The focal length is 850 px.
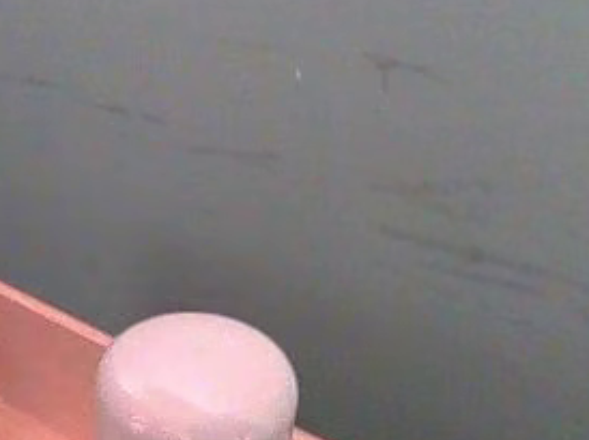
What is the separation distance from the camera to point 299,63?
31.6 cm

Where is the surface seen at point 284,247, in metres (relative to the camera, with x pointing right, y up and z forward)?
(-0.005, -0.012, 0.349)

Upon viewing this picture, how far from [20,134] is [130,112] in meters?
0.074

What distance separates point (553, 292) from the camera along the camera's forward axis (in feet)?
0.984

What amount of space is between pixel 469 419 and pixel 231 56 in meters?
0.166

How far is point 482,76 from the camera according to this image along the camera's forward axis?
28.6 centimetres

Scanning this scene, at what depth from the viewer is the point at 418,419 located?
0.346 meters

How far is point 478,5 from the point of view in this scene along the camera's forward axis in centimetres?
27.9

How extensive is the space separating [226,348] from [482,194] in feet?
0.589

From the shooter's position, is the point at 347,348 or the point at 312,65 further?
the point at 347,348

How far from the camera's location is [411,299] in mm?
328

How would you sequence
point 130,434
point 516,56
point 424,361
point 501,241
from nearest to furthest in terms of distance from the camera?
point 130,434, point 516,56, point 501,241, point 424,361

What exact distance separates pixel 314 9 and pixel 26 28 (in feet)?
0.483

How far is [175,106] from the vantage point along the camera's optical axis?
0.351 metres

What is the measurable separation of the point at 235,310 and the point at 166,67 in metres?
0.109

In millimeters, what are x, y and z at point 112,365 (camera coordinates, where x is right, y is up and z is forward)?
(-29, -24, 134)

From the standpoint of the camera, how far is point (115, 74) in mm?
362

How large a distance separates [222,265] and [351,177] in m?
0.078

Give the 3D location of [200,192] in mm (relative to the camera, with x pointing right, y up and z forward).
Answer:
(-40, 12, 360)

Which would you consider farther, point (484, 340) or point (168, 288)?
point (168, 288)

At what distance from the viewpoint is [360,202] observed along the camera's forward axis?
324 millimetres

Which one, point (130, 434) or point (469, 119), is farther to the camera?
point (469, 119)

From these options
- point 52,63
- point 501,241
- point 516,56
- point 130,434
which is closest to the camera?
point 130,434
